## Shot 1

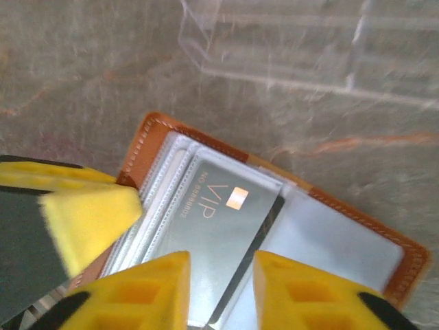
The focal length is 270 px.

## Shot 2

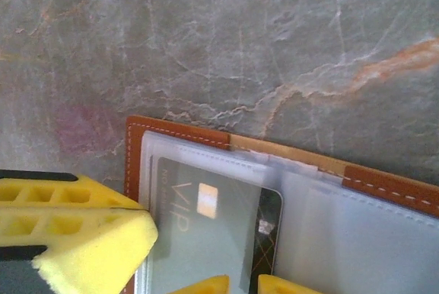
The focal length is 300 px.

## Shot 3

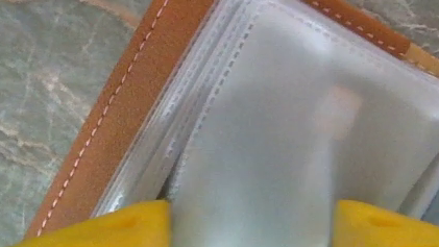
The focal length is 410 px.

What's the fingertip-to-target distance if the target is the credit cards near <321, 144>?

2.4 cm

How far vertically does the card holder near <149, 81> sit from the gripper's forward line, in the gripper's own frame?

Up 2.4 cm

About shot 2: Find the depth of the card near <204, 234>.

11.3 cm

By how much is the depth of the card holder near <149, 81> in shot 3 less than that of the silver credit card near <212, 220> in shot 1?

3.0 cm

